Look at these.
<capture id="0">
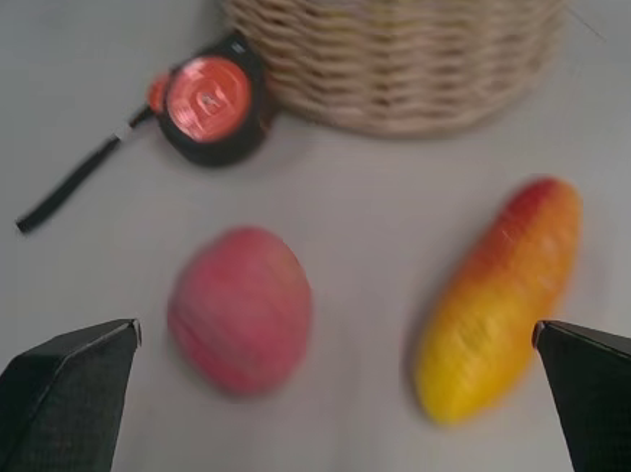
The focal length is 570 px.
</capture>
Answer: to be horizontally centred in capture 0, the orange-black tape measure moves right.
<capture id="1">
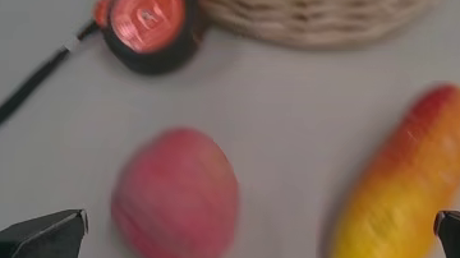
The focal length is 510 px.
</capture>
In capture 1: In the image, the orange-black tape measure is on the left.
